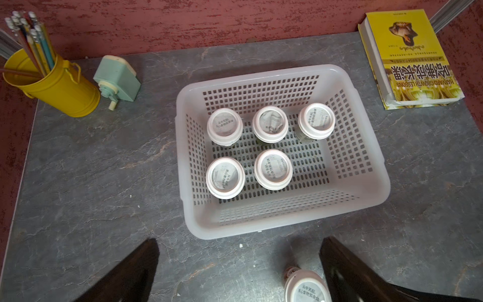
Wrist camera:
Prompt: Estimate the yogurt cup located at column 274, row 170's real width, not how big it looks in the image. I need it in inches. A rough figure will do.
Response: 3 in

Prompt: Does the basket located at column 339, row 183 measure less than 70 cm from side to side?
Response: Yes

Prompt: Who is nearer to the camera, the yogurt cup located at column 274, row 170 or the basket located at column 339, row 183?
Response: The yogurt cup

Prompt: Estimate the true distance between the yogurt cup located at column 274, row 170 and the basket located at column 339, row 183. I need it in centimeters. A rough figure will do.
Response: 17 cm

